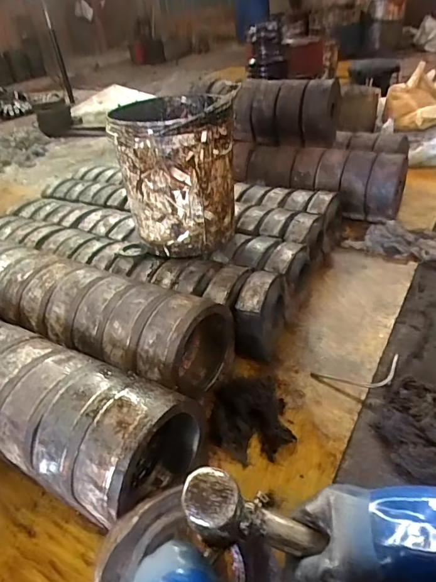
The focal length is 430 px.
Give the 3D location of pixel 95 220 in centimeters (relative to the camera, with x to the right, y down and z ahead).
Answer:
(-39.3, -22.6, 138.9)

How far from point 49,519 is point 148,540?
0.348 m

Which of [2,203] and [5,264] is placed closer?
[5,264]

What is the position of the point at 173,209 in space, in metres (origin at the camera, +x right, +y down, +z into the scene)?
(-0.109, -0.198, 1.056)

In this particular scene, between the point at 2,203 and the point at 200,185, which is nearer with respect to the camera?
the point at 200,185

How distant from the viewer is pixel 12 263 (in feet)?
3.595

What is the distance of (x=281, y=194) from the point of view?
4.911ft

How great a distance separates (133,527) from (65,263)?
2.319ft

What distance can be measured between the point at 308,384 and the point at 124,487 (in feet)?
1.684

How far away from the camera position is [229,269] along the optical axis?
110.1 cm

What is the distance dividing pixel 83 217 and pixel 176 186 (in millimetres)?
526

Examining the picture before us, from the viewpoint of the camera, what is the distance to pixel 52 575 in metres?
0.714

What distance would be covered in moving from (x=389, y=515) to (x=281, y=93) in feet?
5.212

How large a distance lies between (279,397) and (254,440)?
5.21 inches

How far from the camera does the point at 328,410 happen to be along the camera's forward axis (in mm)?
932

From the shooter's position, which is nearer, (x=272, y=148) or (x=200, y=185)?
(x=200, y=185)

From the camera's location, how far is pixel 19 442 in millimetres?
707

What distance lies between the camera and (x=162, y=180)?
1.007 meters

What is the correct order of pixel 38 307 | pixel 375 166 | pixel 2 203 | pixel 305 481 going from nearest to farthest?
1. pixel 305 481
2. pixel 38 307
3. pixel 375 166
4. pixel 2 203

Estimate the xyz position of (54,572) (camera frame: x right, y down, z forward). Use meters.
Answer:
(-0.270, 0.465, 0.717)

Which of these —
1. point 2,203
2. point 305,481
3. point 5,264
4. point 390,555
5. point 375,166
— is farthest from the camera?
point 2,203

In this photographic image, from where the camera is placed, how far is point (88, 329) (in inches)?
36.54

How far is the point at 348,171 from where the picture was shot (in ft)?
5.125
